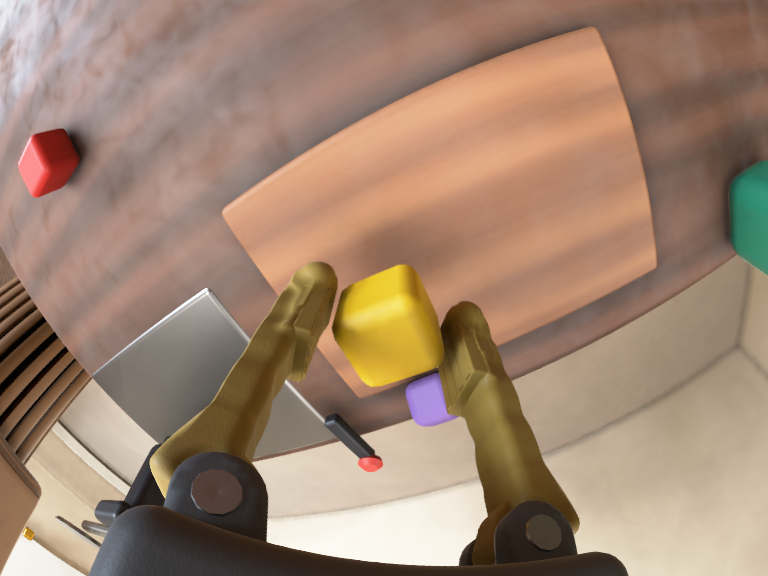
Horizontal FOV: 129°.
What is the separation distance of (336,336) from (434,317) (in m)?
0.036

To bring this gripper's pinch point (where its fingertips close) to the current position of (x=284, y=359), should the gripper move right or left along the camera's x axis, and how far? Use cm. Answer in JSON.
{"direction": "left", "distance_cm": 2.8}

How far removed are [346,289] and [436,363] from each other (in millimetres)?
43

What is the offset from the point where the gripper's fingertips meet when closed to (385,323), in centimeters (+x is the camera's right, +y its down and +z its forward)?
(-0.1, 0.0, -3.2)

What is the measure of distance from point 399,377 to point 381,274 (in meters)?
0.037

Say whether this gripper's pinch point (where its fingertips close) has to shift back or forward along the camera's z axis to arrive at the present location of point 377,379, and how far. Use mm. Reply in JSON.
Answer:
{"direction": "back", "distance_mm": 21}

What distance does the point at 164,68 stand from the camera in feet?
0.432

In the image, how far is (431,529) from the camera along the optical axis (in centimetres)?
149.4

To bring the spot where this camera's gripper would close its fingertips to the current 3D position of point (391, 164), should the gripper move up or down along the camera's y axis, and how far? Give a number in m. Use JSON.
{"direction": "up", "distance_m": 0.068}

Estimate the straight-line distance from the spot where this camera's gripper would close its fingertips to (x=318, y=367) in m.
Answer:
0.107

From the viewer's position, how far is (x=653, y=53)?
0.116 meters

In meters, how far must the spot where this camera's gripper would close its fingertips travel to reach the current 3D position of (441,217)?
0.058

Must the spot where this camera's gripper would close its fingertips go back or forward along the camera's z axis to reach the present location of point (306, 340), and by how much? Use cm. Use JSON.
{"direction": "back", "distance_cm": 3.9}

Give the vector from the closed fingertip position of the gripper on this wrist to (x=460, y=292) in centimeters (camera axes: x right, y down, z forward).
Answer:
(4.0, -0.9, 4.5)

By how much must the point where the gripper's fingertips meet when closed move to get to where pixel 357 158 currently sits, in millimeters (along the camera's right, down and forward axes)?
(-14, -71, 14)

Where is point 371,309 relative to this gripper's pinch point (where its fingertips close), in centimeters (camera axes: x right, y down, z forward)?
(-0.5, -0.4, -3.0)

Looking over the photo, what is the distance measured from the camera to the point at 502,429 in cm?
8.4

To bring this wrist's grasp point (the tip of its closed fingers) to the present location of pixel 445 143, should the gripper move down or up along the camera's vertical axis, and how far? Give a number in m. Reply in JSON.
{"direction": "up", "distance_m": 0.077}

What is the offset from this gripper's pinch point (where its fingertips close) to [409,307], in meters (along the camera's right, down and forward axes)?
(0.006, -0.005, -0.033)

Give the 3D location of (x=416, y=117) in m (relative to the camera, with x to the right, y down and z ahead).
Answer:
(0.015, -0.076, 0.139)
